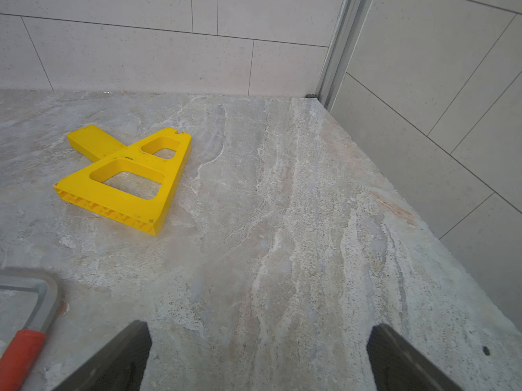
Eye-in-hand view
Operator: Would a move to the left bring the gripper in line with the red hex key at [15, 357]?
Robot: yes
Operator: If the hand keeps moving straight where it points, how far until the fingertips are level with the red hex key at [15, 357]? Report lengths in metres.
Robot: 0.013 metres
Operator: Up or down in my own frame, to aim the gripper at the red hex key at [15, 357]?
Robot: down
